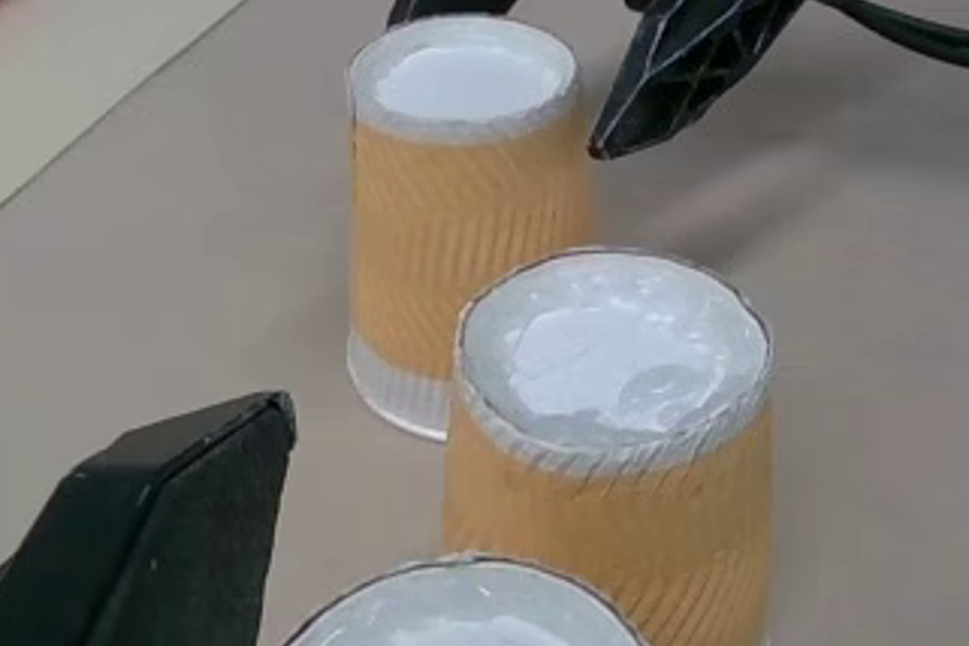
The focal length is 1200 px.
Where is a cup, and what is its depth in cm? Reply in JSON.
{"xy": [472, 122], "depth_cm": 25.9}
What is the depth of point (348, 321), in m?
0.33
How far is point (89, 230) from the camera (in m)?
0.37
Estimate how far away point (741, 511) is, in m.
0.20
